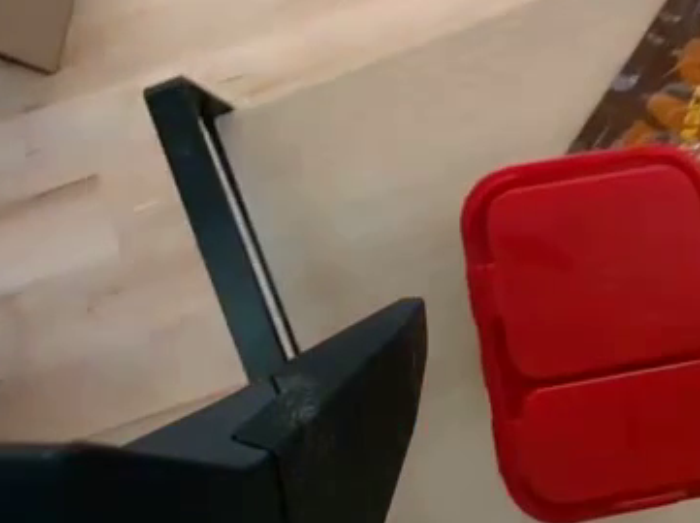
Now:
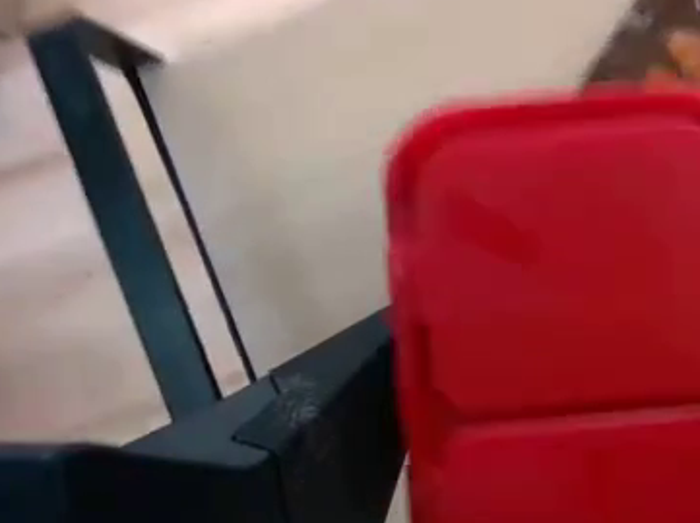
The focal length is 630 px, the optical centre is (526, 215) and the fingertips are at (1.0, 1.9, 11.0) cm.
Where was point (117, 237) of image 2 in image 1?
[214, 252]
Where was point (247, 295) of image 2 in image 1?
[302, 302]
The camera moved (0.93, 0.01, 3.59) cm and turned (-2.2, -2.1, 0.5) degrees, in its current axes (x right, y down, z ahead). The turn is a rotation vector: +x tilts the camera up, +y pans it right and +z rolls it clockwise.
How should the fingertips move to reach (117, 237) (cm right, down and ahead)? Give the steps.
In image 1: (214, 252)
Lens distortion: small
With the camera's turn undone = (214, 252) rotated by (2.2, 2.1, -0.5) degrees = (243, 230)
Disparity in x = 243 - 117 = 126 px
Pixels from centre = 243 - 526 = -283 px
Depth = (focal length * move right - pixels from centre * move ahead) / disparity = (630 * 0.93 - (-283) * 3.59) / 126 = (585.9 - (-1015.97)) / 126 = 1601.87 / 126 = 12.7 cm
Right of the camera = (x - centre x) * depth / focal length = (117 - 526) * 12.7 / 630 = -8.2 cm
Down from the camera = (y - centre y) * depth / focal length = (237 - 215) * 12.7 / 630 = 0.4 cm
From the fingertips = (right, down, depth) - fingertips = (-8.2, 0.4, 12.7) - (1.0, 1.9, 11.0) = (-9.2, -1.5, 1.7) cm
Between the fingers? no
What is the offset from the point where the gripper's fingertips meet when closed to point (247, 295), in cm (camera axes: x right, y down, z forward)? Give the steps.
In image 1: (302, 302)
Lens distortion: small
With the camera's turn undone = (302, 302) rotated by (2.2, 2.1, -0.5) degrees = (329, 278)
Disparity in x = 329 - 247 = 82 px
Pixels from centre = 329 - 526 = -197 px
Depth = (focal length * move right - pixels from centre * move ahead) / disparity = (630 * 0.93 - (-197) * 3.59) / 82 = (585.9 - (-707.23)) / 82 = 1293.13 / 82 = 15.8 cm
Right of the camera = (x - centre x) * depth / focal length = (247 - 526) * 15.8 / 630 = -7.0 cm
Down from the camera = (y - centre y) * depth / focal length = (295 - 215) * 15.8 / 630 = 2.0 cm
From the fingertips = (right, down, depth) - fingertips = (-7.0, 2.0, 15.8) - (1.0, 1.9, 11.0) = (-8.0, 0.1, 4.8) cm
Between the fingers? no
